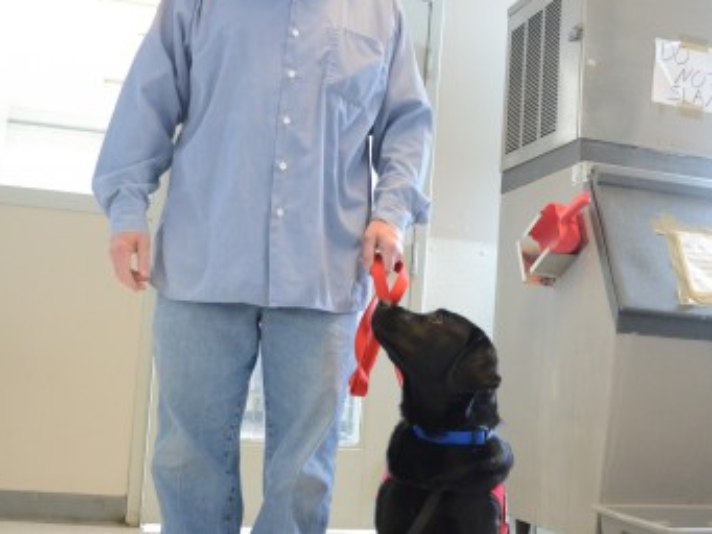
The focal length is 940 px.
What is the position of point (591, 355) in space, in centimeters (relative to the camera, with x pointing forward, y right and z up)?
(226, 57, -21)

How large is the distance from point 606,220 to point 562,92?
1.56ft

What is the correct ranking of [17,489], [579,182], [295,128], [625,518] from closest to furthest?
[295,128] < [625,518] < [579,182] < [17,489]

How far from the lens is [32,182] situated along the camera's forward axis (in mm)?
3043

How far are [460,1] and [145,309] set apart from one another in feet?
4.94

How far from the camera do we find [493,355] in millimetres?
1415

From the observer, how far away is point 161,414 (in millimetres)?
1575

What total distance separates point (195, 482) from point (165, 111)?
0.62m

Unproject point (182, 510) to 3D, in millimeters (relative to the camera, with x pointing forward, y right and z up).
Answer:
(1538, -278, -392)

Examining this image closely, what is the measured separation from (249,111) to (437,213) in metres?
1.74

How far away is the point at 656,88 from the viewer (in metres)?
2.49

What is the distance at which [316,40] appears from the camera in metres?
1.57

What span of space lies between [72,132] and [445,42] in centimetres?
131

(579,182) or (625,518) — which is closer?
(625,518)

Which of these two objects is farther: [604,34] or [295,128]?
[604,34]

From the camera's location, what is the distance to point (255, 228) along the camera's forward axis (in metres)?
1.50

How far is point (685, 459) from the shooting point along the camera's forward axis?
2.20 meters

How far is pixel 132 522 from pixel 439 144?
1564mm

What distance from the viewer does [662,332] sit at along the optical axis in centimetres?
217

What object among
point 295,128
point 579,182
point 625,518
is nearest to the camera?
point 295,128

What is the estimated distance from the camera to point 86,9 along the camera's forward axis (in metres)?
3.39

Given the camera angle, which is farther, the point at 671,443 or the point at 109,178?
the point at 671,443

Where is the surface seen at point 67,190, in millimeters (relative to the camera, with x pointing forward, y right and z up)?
(2992, -896, 238)
